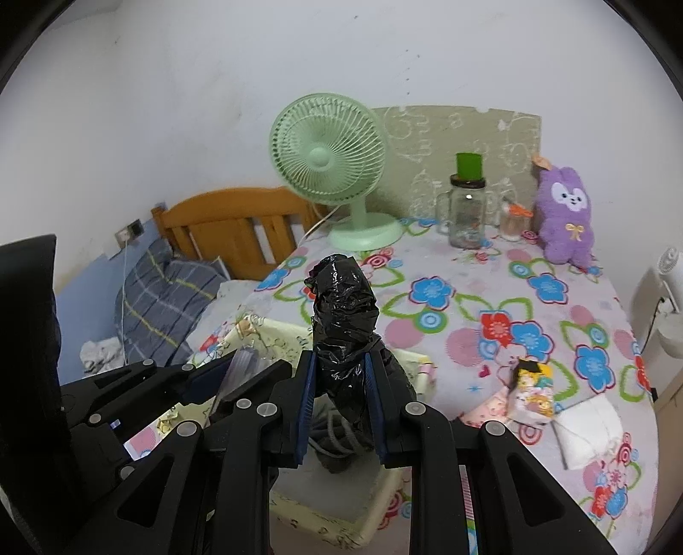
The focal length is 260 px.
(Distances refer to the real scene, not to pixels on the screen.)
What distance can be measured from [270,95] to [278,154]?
1.005 ft

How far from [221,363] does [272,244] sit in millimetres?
769

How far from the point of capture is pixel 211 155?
29.31 inches

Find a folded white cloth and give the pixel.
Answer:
(589, 431)

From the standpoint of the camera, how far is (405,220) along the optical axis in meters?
0.62

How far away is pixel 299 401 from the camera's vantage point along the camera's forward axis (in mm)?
84

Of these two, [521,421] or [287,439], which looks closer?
[287,439]

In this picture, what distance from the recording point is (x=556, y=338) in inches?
10.57

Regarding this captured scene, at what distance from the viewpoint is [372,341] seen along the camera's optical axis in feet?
0.40

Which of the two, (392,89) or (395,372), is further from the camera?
(392,89)

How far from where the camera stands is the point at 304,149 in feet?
1.28

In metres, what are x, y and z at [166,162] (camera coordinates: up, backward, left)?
(0.552, -0.841, 0.733)

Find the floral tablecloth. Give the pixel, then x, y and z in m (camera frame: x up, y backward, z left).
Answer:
(470, 308), at (-0.023, -0.352, -0.192)

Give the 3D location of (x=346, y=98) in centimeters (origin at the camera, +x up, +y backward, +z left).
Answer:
(30.4, -33.0, -1.1)

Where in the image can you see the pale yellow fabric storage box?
[363, 508]

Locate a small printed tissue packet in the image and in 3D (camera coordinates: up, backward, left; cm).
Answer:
(534, 397), at (-10.5, -19.3, -19.4)

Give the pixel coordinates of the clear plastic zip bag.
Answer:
(235, 372)

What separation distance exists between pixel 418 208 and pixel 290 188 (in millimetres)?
323

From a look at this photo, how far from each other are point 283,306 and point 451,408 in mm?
304

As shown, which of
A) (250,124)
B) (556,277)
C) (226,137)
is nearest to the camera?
(556,277)

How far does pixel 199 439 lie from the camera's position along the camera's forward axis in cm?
6.3

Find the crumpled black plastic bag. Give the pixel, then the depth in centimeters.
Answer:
(344,312), 11.9 centimeters

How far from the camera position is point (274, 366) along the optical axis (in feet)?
0.45
